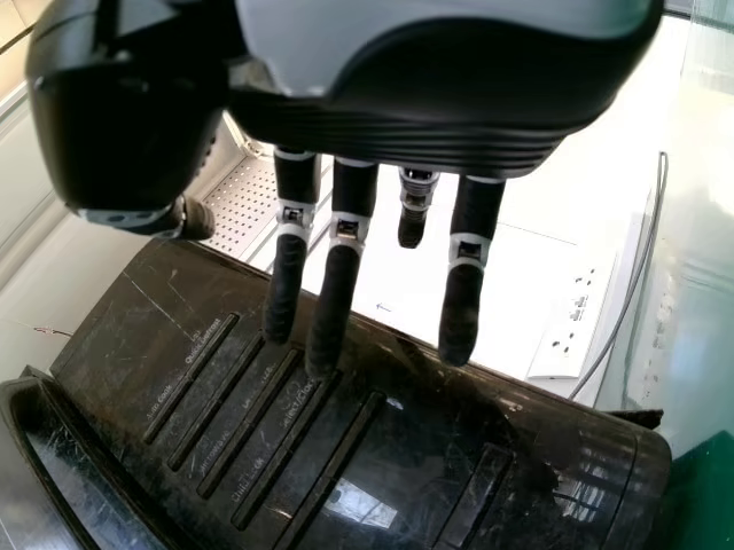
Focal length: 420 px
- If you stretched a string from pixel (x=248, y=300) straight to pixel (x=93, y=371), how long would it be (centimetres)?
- 10.7 centimetres
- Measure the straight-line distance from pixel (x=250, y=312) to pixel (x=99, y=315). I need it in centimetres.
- 11.1 centimetres
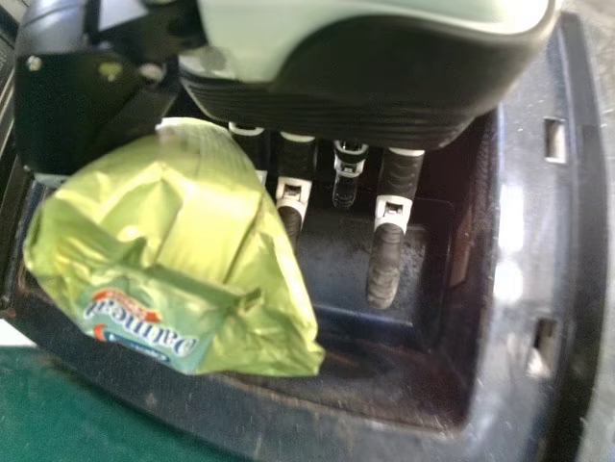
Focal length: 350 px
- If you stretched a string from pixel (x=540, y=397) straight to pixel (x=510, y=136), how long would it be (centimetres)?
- 11.4 centimetres
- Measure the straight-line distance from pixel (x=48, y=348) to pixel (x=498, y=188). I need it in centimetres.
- 28.0 centimetres
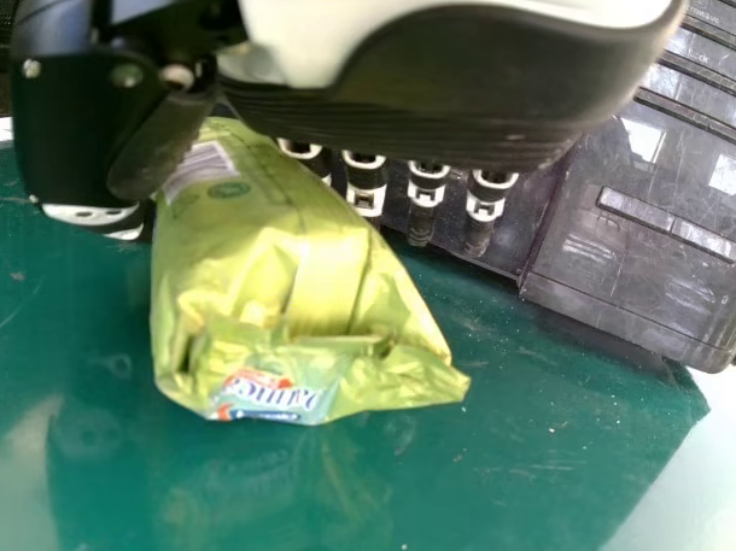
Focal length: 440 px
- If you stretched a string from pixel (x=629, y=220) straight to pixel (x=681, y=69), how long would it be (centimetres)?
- 6.4 centimetres
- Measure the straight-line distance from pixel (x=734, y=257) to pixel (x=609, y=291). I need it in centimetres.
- 5.5 centimetres
